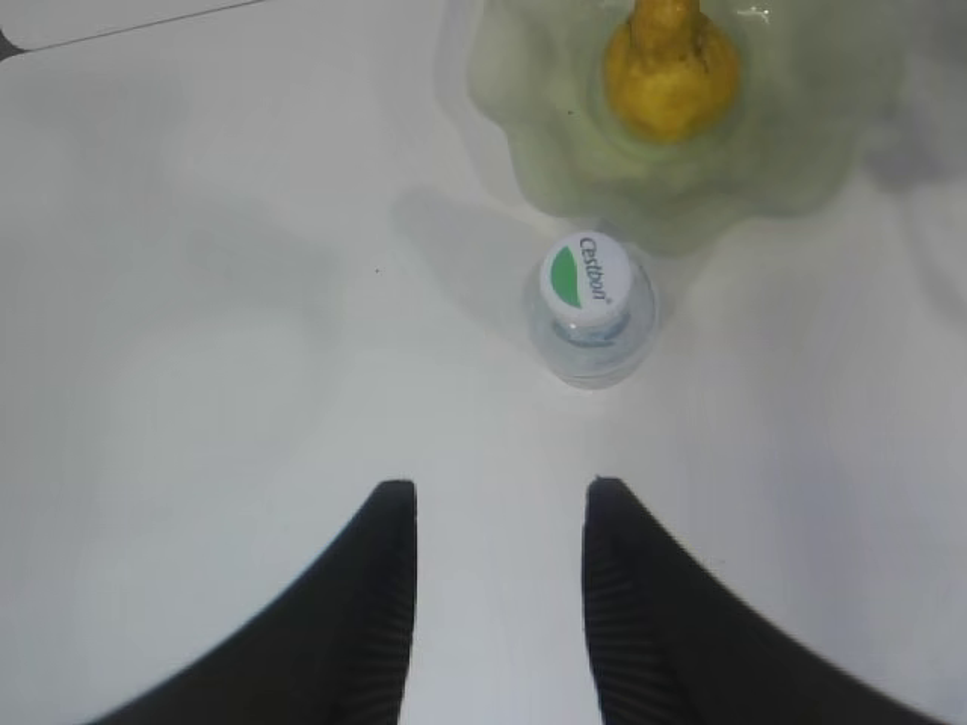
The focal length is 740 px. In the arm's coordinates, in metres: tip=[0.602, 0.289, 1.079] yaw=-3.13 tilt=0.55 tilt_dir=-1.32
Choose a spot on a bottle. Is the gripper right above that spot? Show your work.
Bottle: at (593, 302)
Where the gripper would land: (567, 479)
Error right in the picture ≈ 0.016 m
Error up in the picture ≈ 0.064 m
Picture right, in the arm's axes = (cos(yaw), sin(yaw)) = (cos(-3.13), sin(-3.13)) = (-1.000, -0.012)
Picture up, in the arm's axes = (-sin(yaw), cos(yaw)) = (0.012, -1.000)
Move = error right × picture right + error up × picture up = 0.016 × (-1.000, -0.012) + 0.064 × (0.012, -1.000) = (-0.015, -0.064) m
Goal = tip + move = (0.602, 0.289) + (-0.015, -0.064) = (0.587, 0.225) m
Length of the move = √((-0.015)² + (-0.064)²) = 0.066 m
Lined up (within 0.02 m)? 0.066 ≥ 0.02, so no
